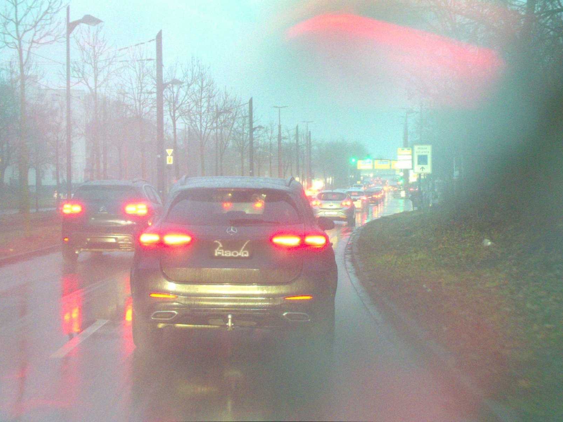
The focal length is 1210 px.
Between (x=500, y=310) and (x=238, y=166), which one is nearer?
(x=238, y=166)

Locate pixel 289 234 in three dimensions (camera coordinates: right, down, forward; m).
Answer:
(0.06, 0.20, 10.02)

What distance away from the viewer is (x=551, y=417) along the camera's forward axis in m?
7.48

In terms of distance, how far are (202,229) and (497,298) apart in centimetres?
512

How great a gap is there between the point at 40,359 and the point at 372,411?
2740 mm

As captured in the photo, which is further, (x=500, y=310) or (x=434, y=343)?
(x=500, y=310)

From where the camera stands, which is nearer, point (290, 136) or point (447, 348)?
point (290, 136)

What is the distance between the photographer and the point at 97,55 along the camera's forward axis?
1563 inches

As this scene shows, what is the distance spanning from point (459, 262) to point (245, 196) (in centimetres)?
1107

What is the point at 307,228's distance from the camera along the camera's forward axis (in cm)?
1004

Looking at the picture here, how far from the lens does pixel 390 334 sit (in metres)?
9.95

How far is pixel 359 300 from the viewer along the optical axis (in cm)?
999

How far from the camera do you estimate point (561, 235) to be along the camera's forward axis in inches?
723

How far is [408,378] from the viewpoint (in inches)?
387

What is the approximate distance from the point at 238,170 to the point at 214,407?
1.95 meters

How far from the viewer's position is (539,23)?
82.3 feet

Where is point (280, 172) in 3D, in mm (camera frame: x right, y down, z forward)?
(-4, -319, 10032)

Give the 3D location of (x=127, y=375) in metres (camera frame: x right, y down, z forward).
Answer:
(-1.26, 1.34, 9.90)

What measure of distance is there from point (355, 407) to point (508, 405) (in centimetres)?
228

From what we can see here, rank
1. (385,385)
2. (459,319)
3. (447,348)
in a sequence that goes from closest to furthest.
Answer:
(385,385) → (447,348) → (459,319)

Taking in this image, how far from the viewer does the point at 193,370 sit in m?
9.95

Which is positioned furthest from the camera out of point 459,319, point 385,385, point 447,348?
point 459,319

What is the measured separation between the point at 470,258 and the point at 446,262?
0.73 metres
